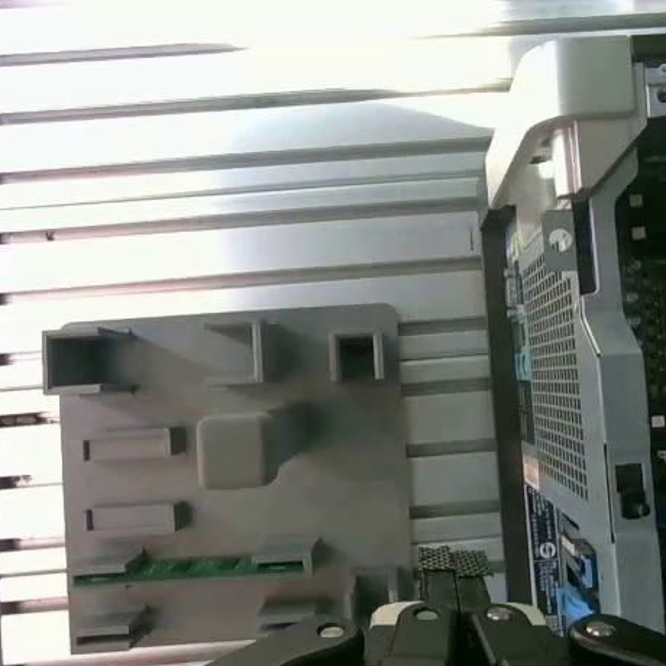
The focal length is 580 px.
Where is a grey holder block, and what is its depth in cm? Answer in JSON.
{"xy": [152, 442], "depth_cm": 35.2}
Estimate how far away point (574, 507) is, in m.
0.251
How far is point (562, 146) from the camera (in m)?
0.218
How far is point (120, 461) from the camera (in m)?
0.359
